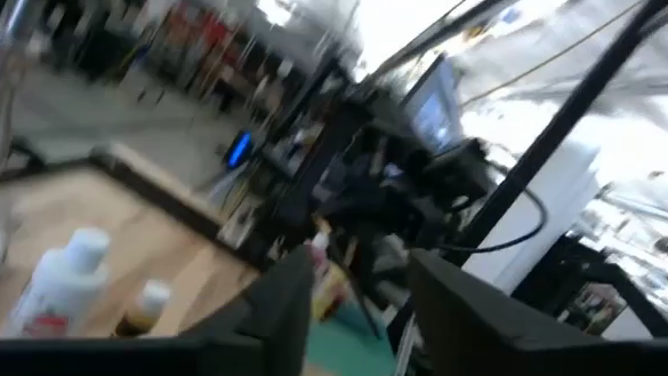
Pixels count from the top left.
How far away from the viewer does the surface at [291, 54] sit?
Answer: Approximately 4.00m.
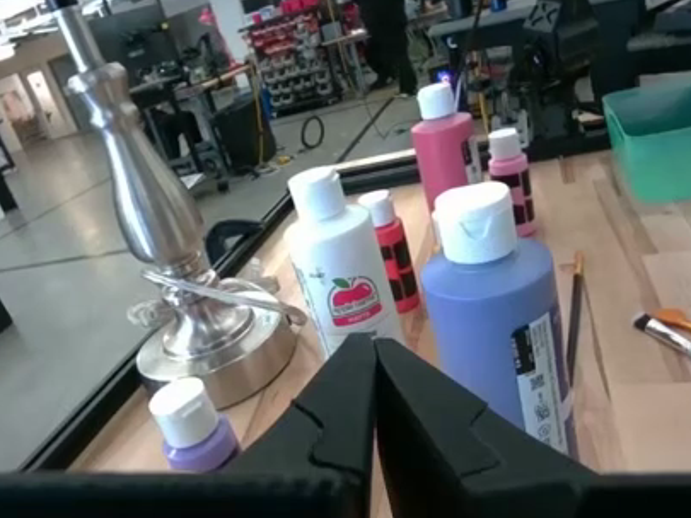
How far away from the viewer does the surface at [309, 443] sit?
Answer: Approximately 0.06m.
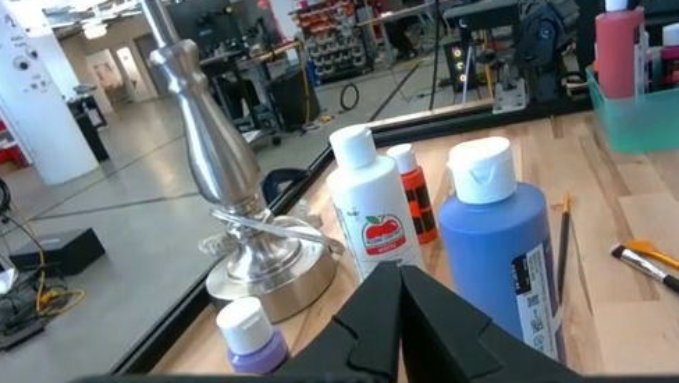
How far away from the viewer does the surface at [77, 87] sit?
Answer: Approximately 4.41m.
